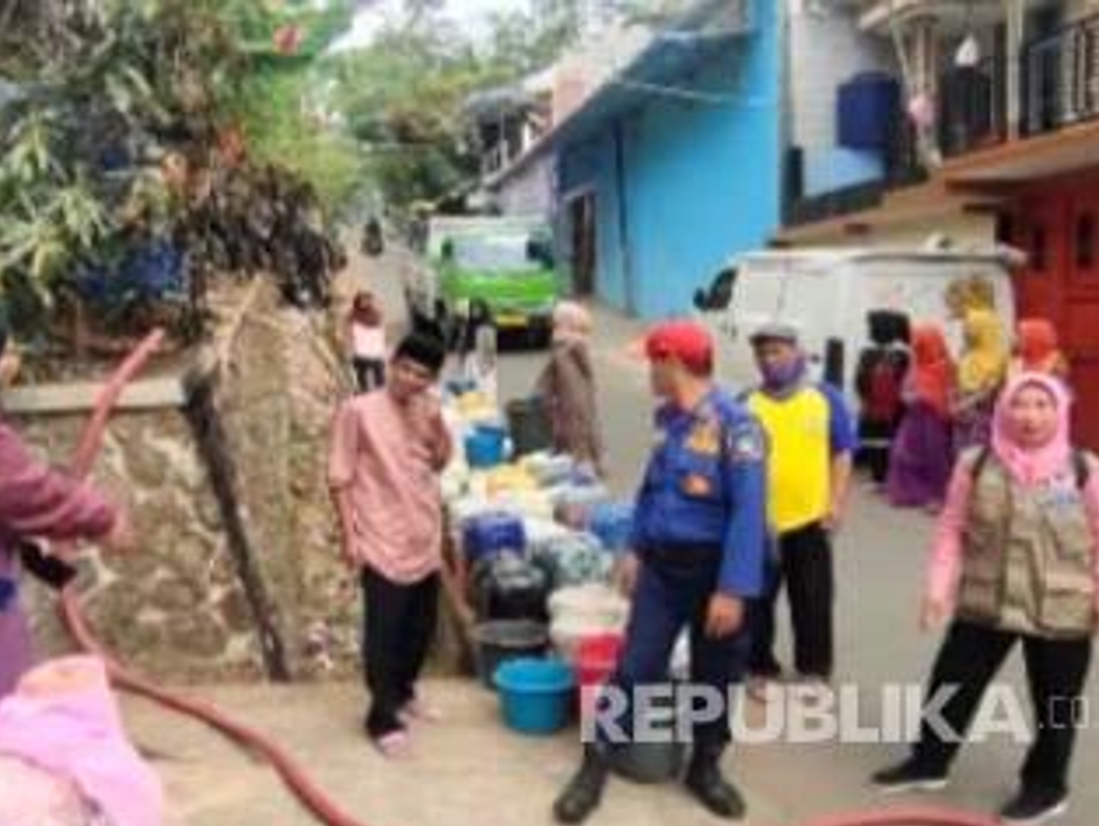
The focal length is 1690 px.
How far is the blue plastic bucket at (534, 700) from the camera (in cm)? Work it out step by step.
Edges: (492, 684), (574, 684)
Actual size ≈ 31.8 cm
Size in the image = 574 - 492 = 82 px
Distance from the camera = focal length · actual size / size in the image = 1690 · 31.8 / 82 = 655.4 cm
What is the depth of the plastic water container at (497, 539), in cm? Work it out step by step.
Edges: (462, 538), (527, 538)
Actual size ≈ 31.0 cm
Size in the image = 527 - 462 = 65 px
Distance from the camera = focal length · actual size / size in the image = 1690 · 31.0 / 65 = 806.0 cm
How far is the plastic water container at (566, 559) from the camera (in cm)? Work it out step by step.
Edges: (533, 556), (612, 556)
Actual size ≈ 35.6 cm
Size in the image = 612 - 533 = 79 px
Distance from the camera = focal length · actual size / size in the image = 1690 · 35.6 / 79 = 761.6 cm
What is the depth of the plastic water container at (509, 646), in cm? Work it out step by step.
Edges: (474, 647), (549, 647)
Actual size ≈ 31.4 cm
Size in the image = 549 - 474 = 75 px
Distance from the camera = focal length · actual size / size in the image = 1690 · 31.4 / 75 = 707.5 cm
